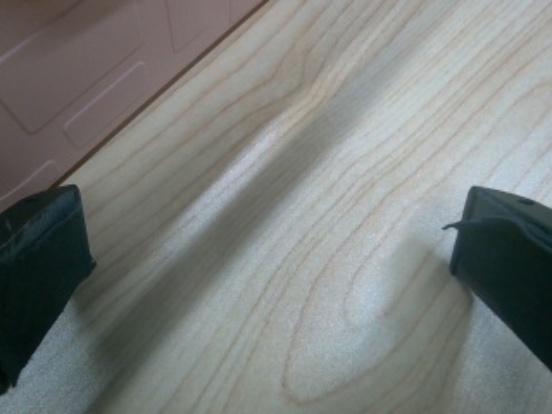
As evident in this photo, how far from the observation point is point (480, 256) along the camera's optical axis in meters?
0.082

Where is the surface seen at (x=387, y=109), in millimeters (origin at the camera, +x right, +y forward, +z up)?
(34, 119, 30)

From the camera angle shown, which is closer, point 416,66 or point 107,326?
point 107,326

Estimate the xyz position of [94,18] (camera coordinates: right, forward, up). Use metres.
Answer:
(-0.037, 0.073, 0.039)

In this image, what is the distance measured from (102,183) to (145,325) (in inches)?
1.62

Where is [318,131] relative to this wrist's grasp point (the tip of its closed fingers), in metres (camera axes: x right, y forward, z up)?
(0.013, 0.001, 0.024)

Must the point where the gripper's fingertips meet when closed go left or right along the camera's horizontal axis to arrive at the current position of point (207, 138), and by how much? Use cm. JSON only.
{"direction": "left", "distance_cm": 2.0}

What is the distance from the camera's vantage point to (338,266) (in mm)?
98

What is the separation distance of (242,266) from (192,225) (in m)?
0.017

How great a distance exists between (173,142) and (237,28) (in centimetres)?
4.9

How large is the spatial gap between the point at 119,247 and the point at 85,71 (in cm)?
4.3

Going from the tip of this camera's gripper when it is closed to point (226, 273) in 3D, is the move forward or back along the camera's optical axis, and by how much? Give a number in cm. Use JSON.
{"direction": "back", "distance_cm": 1.8}

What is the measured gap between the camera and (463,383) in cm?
9.0

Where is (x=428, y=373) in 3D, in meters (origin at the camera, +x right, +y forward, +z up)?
(0.035, 0.090, -0.039)

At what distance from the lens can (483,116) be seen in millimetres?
121

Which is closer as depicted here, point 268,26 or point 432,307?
point 432,307

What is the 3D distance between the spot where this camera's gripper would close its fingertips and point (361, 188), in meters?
0.026

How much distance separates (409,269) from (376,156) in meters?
0.034

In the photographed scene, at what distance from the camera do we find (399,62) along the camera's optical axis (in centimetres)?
12.7

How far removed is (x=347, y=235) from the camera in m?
0.102

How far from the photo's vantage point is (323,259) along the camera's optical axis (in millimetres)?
98

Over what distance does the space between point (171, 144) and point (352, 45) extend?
0.069m

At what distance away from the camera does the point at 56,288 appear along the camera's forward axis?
0.225 ft

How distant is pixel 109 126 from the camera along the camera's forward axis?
0.330 feet

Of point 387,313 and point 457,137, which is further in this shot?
point 457,137
